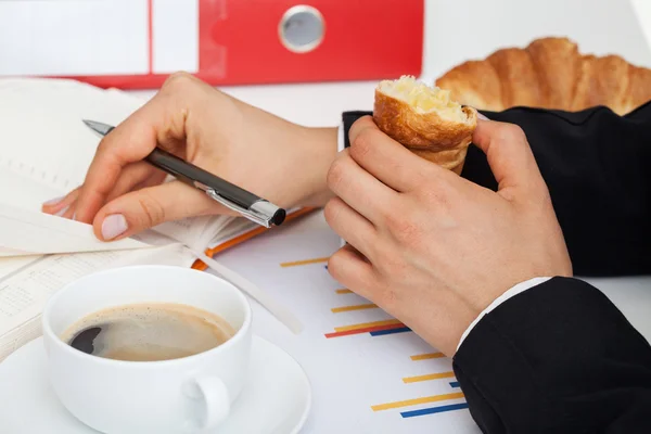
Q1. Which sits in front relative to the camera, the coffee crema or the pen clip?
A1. The coffee crema.

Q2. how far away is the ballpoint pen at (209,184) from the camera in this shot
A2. 26.3 inches.

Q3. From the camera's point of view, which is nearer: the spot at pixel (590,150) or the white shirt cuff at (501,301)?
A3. The white shirt cuff at (501,301).

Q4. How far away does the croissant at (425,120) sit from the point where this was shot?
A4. 23.9 inches.

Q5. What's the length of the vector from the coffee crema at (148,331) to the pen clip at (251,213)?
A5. 4.9 inches.

